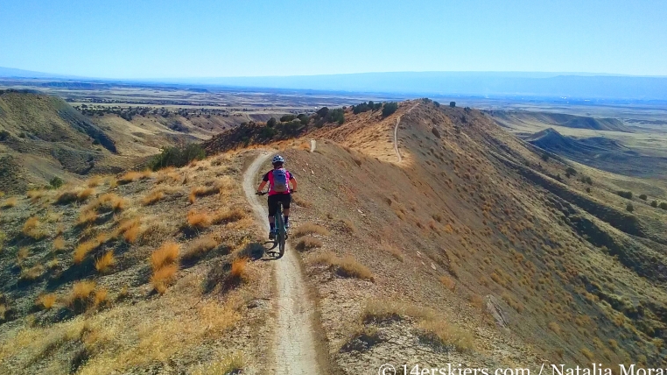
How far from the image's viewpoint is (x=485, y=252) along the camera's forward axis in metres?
29.6

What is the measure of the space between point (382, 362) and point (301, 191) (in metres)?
12.0

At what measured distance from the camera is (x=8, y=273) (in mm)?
12994

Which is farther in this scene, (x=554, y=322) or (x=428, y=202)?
(x=428, y=202)

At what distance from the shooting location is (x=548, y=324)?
24.0 meters

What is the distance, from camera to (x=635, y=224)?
51.2 meters

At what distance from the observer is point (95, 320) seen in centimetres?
927

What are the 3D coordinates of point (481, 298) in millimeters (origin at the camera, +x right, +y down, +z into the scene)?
(7010, 5232, 19427)

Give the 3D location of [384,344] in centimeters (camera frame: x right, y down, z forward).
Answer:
(94, 288, 753)

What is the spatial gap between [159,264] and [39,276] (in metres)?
4.19

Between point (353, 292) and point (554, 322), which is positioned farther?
point (554, 322)

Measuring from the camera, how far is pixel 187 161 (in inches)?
1357

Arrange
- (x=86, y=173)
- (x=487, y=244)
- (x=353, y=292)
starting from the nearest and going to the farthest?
(x=353, y=292)
(x=487, y=244)
(x=86, y=173)

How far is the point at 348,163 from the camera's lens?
1125 inches

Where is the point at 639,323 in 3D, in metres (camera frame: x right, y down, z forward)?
(23.62, 10.51, 31.74)

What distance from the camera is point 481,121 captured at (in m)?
79.5

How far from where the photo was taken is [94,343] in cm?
806

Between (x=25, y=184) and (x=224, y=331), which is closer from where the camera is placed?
(x=224, y=331)

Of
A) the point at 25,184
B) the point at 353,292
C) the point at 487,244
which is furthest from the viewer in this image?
the point at 25,184

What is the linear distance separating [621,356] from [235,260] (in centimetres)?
2766

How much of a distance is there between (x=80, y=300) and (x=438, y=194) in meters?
30.2

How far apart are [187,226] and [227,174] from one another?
6.08 m

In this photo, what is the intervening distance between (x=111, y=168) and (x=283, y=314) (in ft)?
213
